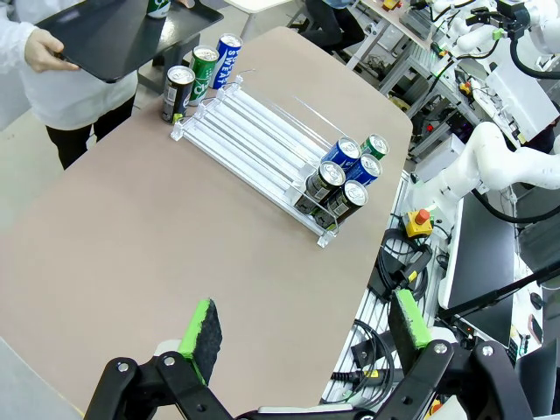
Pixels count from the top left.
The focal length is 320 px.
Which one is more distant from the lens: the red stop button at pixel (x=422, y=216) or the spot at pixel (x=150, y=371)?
The red stop button at pixel (x=422, y=216).
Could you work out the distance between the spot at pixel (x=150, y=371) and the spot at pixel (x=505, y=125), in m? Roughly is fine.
Roughly 2.6 m in a straight line.
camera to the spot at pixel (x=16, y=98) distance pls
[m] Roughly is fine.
I'd estimate 1.3 m.
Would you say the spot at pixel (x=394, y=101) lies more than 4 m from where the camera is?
Nope.
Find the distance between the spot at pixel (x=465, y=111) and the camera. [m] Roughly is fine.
The camera is 2.0 m from the spot at pixel (x=465, y=111).
